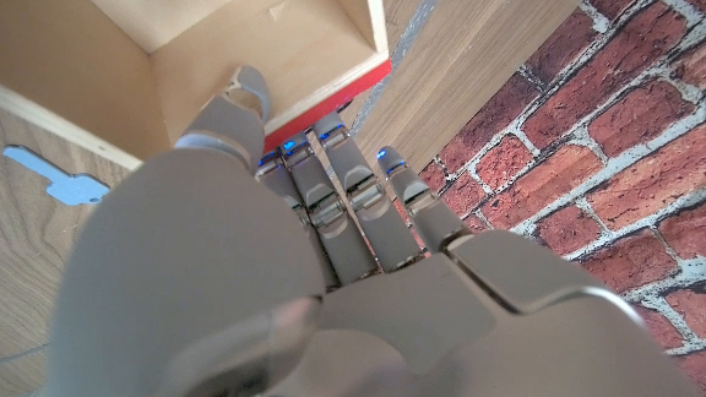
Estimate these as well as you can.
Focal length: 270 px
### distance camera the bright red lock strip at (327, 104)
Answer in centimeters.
13.7 cm

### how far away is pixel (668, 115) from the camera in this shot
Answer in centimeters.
32.9 cm

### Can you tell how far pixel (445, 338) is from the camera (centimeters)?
5.9 cm

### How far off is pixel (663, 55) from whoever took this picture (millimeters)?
327 mm

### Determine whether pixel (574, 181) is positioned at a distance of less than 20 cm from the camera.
no

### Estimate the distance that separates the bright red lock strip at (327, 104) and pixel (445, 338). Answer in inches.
4.3 in

